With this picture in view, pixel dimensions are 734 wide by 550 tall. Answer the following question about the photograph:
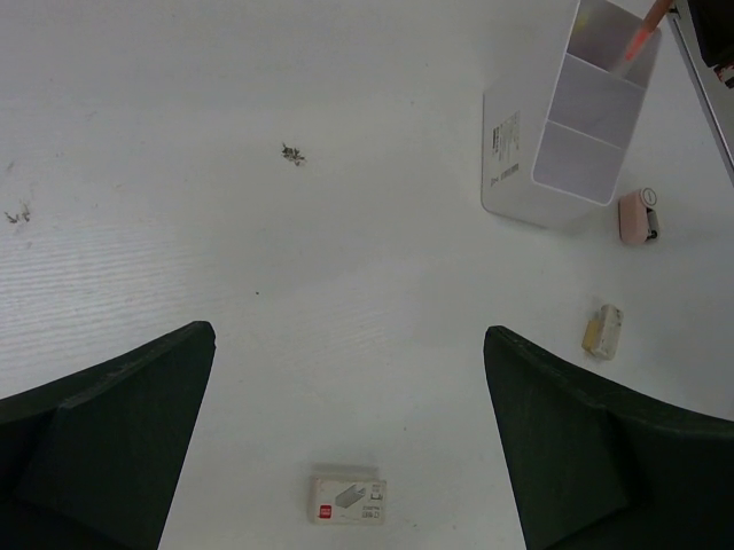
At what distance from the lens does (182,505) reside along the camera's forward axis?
0.292m

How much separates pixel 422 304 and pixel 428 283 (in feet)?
0.066

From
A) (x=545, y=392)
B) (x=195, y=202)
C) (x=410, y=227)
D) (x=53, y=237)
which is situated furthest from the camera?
(x=410, y=227)

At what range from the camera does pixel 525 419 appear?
0.112 m

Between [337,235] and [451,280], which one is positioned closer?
[337,235]

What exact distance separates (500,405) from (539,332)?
0.328 m

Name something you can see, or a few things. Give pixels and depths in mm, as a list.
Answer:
- white three-compartment box (509, 148): 410 mm
- tabletop (229, 252): 340 mm

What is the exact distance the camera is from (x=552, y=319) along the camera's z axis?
442 mm

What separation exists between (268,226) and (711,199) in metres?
0.588

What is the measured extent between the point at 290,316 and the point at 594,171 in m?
0.314

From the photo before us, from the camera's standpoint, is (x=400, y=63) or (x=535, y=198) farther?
(x=400, y=63)

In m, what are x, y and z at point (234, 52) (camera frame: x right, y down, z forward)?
(-0.108, -0.195, 0.377)

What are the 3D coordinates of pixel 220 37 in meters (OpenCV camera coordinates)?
(-0.120, -0.207, 0.376)

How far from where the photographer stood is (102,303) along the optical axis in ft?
0.988

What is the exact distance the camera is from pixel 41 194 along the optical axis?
0.989ft

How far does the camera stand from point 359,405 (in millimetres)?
351

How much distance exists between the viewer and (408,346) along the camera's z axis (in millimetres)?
378

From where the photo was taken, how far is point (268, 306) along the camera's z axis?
342 mm
